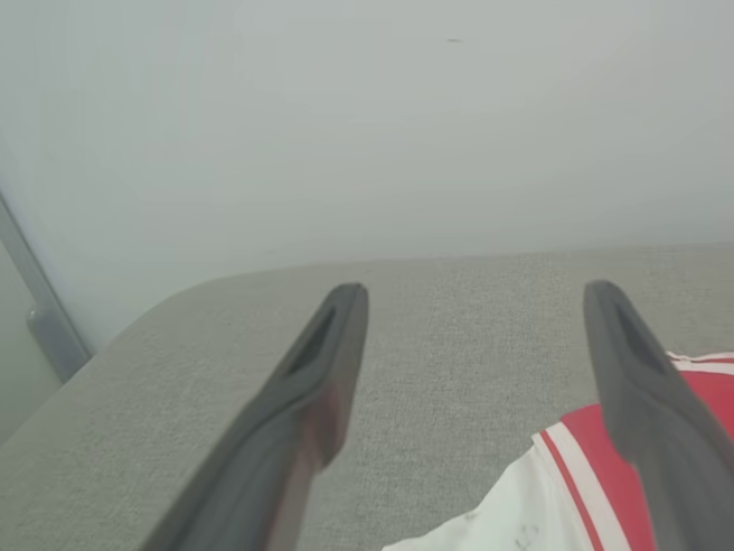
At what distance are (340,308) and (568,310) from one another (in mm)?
305

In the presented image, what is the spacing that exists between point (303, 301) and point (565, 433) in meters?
0.256

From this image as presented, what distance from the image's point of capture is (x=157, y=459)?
0.344 meters

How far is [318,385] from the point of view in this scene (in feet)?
0.273

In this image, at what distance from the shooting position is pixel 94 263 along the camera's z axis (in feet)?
2.741

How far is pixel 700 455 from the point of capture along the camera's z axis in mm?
61

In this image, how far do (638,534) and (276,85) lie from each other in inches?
21.87

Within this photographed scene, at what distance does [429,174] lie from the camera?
0.621m

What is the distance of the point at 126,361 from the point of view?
461mm

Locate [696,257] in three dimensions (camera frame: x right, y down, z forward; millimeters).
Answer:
(263, -14, 397)

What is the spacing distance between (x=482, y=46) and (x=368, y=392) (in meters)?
0.375

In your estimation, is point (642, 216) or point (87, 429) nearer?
point (87, 429)

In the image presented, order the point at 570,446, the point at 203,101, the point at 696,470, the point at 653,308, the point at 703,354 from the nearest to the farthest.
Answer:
the point at 696,470 < the point at 570,446 < the point at 703,354 < the point at 653,308 < the point at 203,101

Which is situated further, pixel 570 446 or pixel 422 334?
pixel 422 334

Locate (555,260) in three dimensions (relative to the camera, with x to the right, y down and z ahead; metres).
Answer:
(0.156, -0.013, 0.440)

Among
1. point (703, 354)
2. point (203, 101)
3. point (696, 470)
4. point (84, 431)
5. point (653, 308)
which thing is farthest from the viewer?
point (203, 101)

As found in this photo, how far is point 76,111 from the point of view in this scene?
2.328 feet

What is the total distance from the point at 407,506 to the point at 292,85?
1.576 feet

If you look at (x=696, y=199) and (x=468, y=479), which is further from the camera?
(x=696, y=199)

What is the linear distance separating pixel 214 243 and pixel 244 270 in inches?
1.96

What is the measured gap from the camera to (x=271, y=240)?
0.731 metres

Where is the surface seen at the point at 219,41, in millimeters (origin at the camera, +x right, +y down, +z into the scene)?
(-151, -246, 613)

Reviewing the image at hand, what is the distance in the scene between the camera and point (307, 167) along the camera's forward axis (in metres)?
0.662
